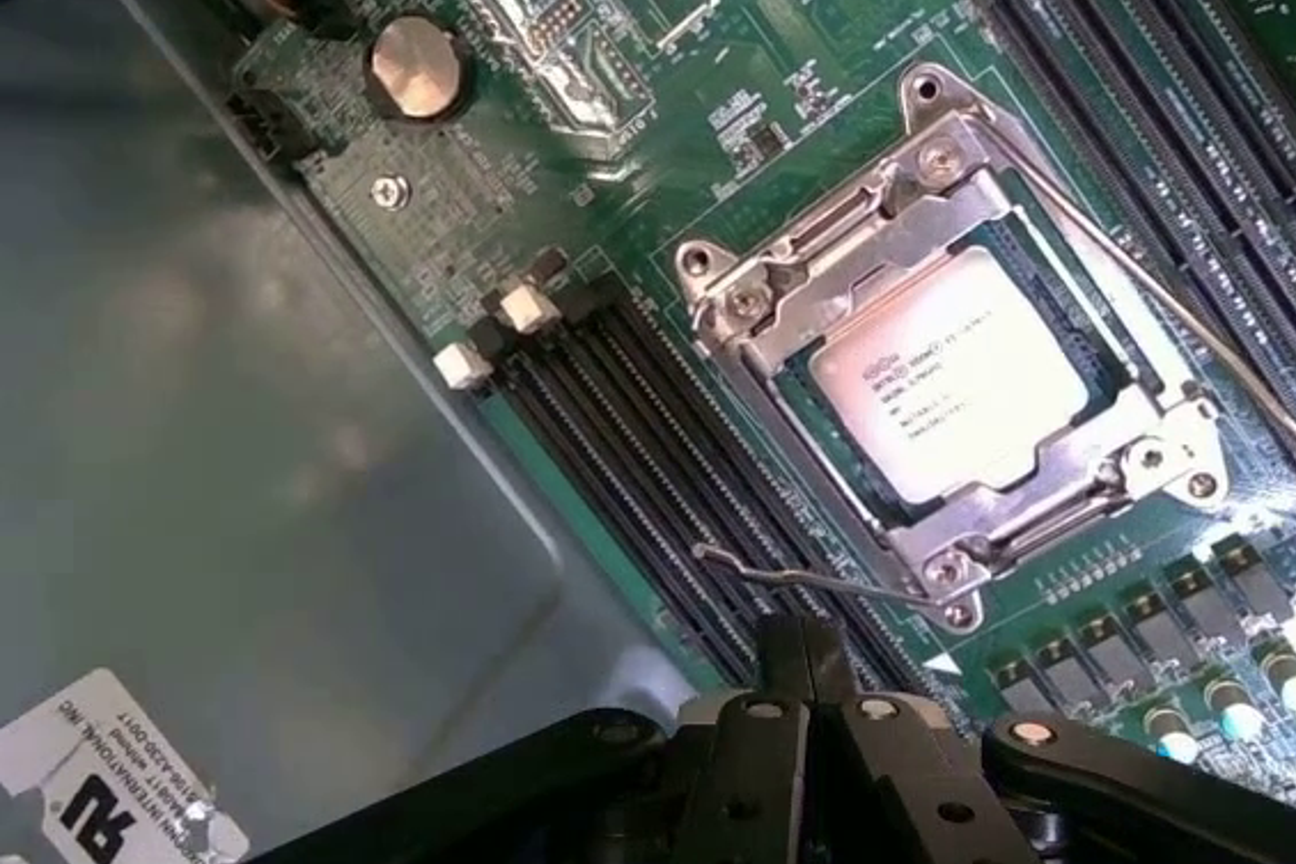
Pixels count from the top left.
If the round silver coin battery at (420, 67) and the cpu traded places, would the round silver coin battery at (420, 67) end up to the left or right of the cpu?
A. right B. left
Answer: A. right
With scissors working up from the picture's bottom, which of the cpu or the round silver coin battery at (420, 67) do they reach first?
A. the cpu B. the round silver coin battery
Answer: A. the cpu
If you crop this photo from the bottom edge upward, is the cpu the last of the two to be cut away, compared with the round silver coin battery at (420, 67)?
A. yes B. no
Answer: B. no
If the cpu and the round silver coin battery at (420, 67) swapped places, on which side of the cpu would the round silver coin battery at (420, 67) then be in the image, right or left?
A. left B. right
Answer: B. right
